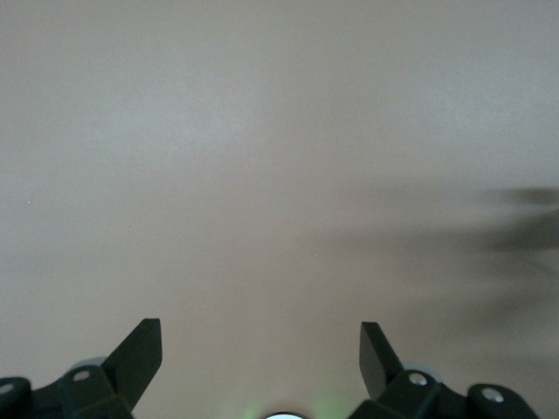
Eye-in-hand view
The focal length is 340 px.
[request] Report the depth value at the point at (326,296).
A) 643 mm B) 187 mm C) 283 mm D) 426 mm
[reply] A)
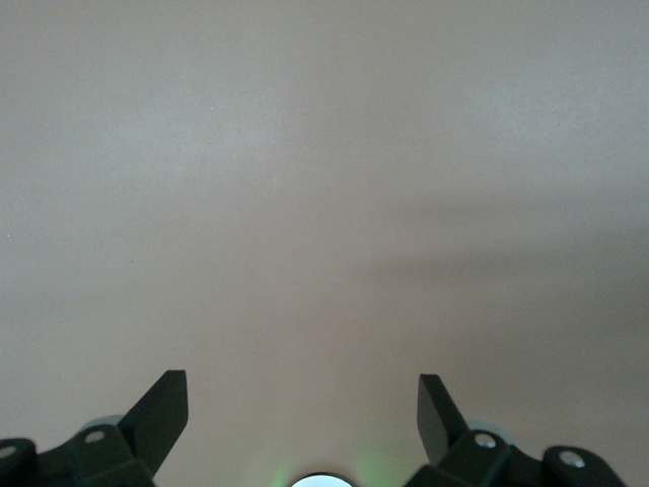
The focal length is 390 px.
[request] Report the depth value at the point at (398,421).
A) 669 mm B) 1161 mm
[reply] A)
